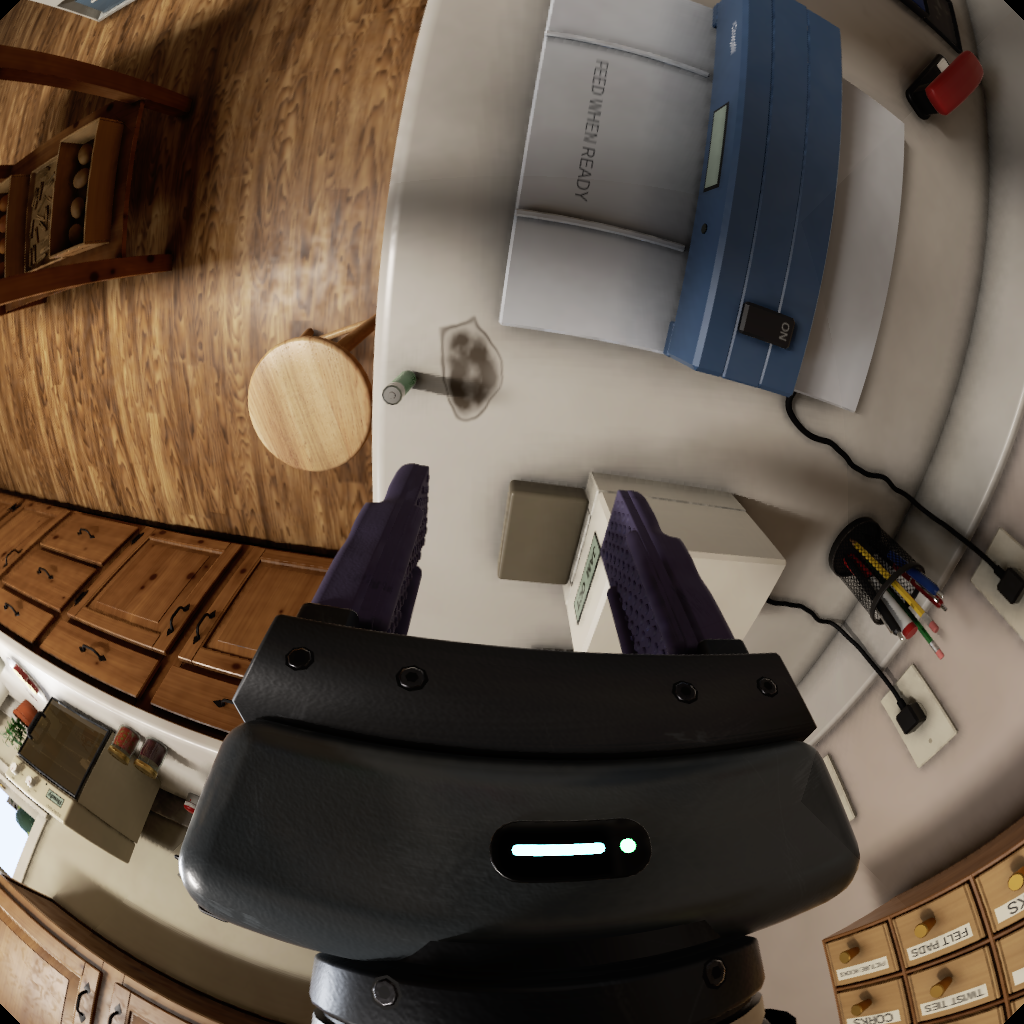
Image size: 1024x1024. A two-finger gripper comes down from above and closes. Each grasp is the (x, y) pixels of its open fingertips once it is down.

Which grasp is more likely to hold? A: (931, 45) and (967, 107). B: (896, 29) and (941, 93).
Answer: A

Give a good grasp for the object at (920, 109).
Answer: [[925, 49], [965, 112]]

